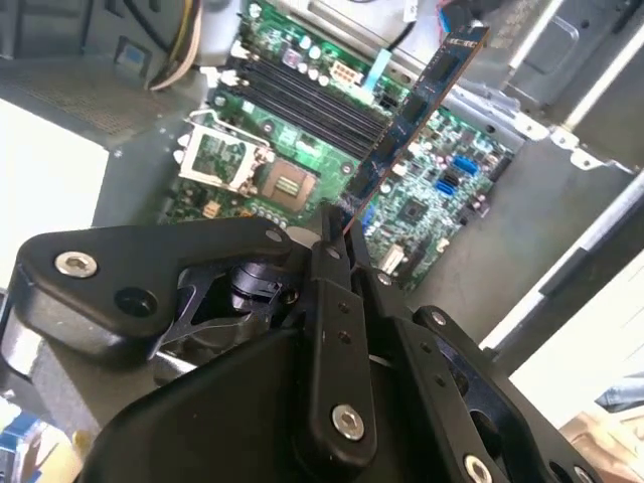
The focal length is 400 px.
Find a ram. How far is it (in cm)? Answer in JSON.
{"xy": [419, 112], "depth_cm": 13.9}
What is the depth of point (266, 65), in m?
0.30
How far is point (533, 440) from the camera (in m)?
0.08
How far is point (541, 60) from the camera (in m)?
0.31
